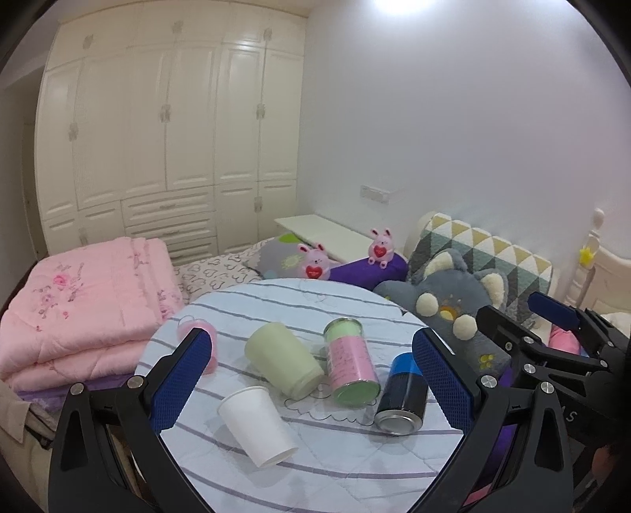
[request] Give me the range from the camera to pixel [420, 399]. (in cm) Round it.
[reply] 25 cm
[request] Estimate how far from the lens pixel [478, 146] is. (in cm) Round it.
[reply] 88 cm
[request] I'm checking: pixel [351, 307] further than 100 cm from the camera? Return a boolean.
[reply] false
